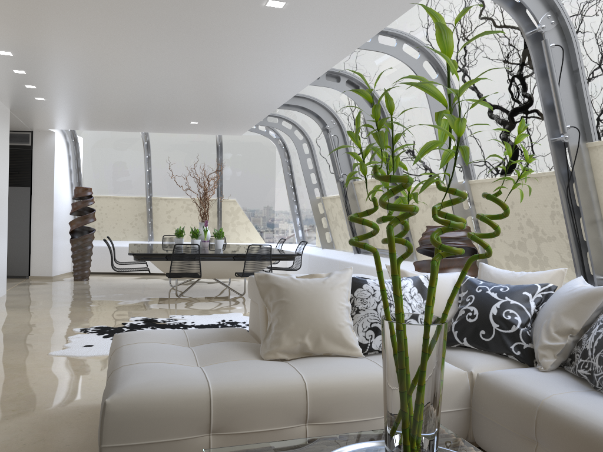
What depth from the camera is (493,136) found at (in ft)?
17.3

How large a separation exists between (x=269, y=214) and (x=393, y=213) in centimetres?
512

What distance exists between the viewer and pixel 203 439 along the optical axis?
2.34m

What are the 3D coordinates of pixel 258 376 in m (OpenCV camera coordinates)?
(-0.21, 0.73, 2.53)

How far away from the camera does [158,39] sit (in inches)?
191

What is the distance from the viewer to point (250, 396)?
2.41 m

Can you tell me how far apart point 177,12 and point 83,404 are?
3030mm

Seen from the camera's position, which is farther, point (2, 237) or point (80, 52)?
point (2, 237)

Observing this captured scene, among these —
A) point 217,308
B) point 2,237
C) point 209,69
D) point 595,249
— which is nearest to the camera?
point 595,249

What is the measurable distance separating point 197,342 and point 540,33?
139 inches

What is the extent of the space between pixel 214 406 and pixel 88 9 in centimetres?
341

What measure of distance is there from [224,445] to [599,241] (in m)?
3.51

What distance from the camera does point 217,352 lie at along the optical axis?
116 inches

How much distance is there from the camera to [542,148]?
4732mm

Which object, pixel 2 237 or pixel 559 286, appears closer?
pixel 559 286

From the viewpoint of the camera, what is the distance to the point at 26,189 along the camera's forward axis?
10.2 meters

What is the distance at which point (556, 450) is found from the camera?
222 cm

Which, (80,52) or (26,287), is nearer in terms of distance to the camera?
(80,52)

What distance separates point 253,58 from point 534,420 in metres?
4.26

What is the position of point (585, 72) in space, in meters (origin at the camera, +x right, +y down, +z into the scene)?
(2.24, -1.21, 4.11)

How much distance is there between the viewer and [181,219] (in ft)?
38.6

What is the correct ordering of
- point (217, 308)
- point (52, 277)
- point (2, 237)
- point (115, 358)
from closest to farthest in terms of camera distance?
point (115, 358) → point (217, 308) → point (2, 237) → point (52, 277)

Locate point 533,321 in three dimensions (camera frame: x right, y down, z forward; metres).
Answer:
(1.36, 0.56, 3.05)
